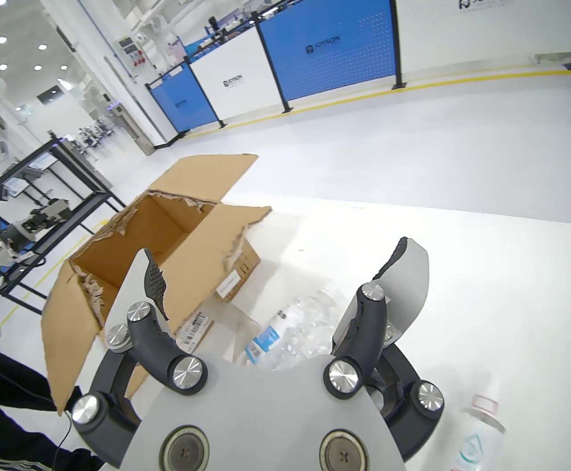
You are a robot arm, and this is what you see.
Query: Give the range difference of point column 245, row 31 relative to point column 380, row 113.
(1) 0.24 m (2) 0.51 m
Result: (2) 0.51 m
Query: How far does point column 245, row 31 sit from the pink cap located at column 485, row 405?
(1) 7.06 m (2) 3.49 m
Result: (2) 3.49 m
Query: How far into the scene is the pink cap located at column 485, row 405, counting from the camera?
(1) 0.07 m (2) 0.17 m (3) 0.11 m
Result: (2) 0.17 m
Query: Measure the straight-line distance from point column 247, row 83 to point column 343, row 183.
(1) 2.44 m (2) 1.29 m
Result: (1) 2.44 m
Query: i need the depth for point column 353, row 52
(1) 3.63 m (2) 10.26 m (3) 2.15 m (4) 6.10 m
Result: (3) 2.15 m
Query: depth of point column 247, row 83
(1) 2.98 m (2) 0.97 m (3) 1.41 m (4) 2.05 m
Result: (1) 2.98 m
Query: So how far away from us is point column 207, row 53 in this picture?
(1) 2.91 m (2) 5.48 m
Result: (1) 2.91 m
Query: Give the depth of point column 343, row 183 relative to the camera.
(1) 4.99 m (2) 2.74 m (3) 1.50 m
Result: (3) 1.50 m
